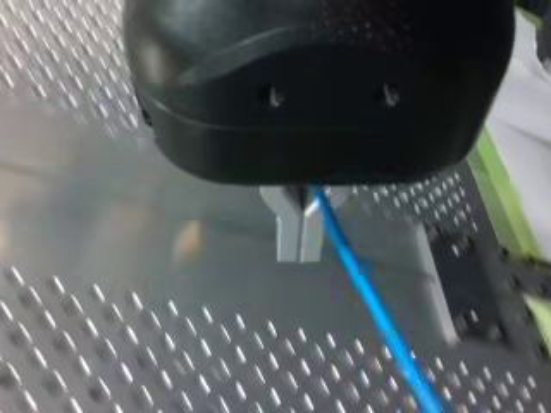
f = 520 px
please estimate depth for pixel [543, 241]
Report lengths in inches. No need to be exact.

20 in from the camera.

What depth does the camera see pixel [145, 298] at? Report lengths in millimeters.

It's roughly 284 mm from the lens.

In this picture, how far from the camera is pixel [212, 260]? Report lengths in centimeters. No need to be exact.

The camera is 32 cm from pixel [212, 260].

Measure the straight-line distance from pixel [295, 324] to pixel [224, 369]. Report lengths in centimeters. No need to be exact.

About 6 cm apart.

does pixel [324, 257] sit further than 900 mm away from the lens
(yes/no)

no

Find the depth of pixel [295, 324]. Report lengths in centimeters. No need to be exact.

Estimated at 32 cm.

